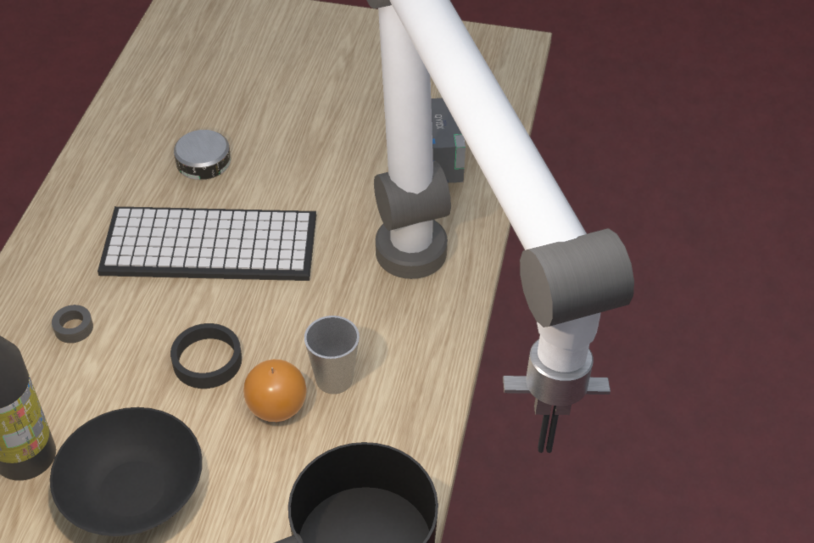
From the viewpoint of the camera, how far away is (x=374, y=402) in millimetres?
1562

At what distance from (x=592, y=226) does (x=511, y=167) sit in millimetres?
1922

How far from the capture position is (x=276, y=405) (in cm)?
149.2

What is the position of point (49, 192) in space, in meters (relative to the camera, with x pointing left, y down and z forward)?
(0.544, -0.121, 1.819)

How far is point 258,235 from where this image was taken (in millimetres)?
1738

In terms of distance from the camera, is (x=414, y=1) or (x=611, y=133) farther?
(x=611, y=133)

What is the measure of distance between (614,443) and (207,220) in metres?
1.26

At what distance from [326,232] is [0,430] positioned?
1.861 feet

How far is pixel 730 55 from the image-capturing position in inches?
141.02

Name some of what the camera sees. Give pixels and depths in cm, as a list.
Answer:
- cup (332,344): 157.3 cm

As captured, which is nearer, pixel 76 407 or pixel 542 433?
pixel 542 433

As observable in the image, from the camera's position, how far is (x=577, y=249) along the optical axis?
3.751 ft

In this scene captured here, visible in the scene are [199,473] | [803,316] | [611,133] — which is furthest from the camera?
[611,133]

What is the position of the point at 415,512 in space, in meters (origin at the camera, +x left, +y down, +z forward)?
(-0.010, 0.291, 1.449)

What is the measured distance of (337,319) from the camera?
154.3 cm

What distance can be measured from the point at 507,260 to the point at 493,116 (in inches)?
70.06

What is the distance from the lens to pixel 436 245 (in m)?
1.70

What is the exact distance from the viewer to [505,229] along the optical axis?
1.77 m
